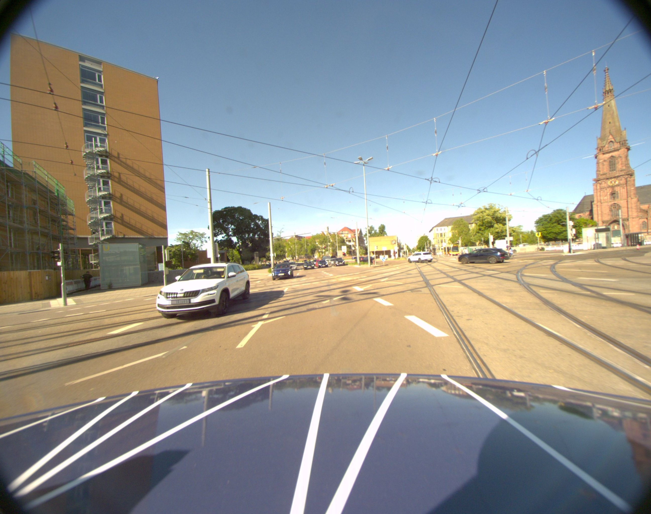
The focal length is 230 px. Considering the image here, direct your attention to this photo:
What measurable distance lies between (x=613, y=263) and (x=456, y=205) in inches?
483

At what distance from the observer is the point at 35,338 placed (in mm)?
6354

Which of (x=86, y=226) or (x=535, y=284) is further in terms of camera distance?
(x=86, y=226)

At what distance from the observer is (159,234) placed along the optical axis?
43305mm

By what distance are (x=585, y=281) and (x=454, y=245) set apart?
200ft

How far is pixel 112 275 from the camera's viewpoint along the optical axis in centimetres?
2089

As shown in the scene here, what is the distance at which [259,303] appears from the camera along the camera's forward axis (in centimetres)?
943

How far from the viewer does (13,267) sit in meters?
20.0

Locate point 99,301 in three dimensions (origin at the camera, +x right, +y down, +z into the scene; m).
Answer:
(-14.28, 2.61, 14.38)

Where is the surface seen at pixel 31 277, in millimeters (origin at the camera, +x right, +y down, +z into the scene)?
(-19677, 1194, 15235)

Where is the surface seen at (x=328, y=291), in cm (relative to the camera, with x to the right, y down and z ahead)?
(9, 161, 1147)

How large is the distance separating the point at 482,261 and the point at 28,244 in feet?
142

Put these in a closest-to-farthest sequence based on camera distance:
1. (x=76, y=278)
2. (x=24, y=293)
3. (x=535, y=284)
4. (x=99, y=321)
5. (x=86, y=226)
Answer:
(x=99, y=321)
(x=535, y=284)
(x=24, y=293)
(x=76, y=278)
(x=86, y=226)

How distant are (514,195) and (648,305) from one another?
13.0 metres

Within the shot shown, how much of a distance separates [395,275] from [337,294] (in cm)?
879

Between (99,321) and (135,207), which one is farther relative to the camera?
(135,207)

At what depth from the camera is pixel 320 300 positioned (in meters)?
9.15

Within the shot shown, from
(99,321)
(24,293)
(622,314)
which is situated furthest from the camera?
(24,293)

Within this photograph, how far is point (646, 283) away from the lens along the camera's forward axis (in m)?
9.04

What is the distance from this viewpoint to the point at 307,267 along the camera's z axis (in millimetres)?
39660

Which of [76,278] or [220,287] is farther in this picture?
[76,278]

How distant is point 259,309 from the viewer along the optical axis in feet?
27.6

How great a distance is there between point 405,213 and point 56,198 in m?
36.4
